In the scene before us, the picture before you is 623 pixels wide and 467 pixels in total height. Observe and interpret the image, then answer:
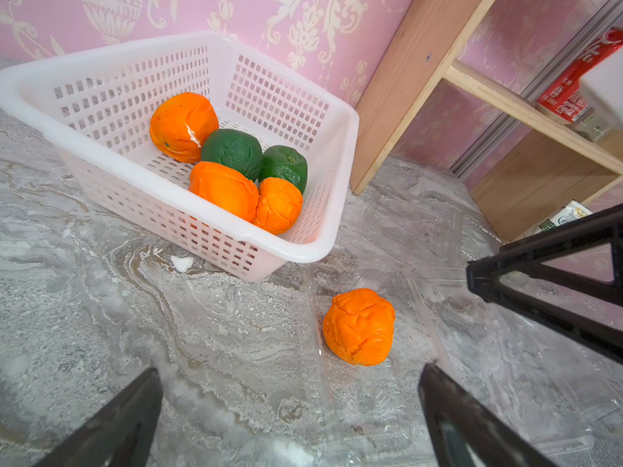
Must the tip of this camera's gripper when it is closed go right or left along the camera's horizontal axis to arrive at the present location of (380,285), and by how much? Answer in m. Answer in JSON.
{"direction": "right", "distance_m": 0.098}

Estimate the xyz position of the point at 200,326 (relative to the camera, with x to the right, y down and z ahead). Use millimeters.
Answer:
(-98, 77, 225)

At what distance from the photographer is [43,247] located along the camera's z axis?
0.671 ft

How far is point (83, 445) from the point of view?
59mm

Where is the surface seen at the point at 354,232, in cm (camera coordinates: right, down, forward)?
(6.4, -0.2, 40.9)

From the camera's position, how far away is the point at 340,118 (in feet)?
1.416

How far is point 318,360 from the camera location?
25.5 centimetres

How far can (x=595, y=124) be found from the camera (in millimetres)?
469

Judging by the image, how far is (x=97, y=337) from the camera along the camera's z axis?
0.610ft

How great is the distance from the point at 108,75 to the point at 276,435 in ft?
1.096

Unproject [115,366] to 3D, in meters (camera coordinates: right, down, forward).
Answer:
(-0.143, 0.090, 0.181)

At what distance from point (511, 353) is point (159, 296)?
1.493ft

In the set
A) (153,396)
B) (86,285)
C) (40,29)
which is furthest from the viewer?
(40,29)

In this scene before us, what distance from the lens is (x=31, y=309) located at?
0.178 meters

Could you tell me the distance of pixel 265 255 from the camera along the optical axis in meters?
0.208

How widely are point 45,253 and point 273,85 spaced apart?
366mm

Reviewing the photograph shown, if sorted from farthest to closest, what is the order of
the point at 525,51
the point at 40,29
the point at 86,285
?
the point at 525,51
the point at 40,29
the point at 86,285

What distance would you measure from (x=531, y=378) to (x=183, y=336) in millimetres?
439

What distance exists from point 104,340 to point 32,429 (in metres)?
0.055

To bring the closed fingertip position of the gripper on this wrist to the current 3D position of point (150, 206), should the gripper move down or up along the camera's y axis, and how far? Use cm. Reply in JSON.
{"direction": "up", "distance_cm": 7.0}

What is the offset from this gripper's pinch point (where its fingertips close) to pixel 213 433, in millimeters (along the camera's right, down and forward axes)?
(-63, 86, 89)

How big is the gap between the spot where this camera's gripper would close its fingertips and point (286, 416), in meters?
0.148

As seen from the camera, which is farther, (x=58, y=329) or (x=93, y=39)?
(x=93, y=39)

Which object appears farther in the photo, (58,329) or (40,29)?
(40,29)

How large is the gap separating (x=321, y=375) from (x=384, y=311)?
8.1cm

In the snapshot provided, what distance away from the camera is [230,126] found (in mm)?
430

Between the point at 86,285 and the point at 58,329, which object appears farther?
the point at 86,285
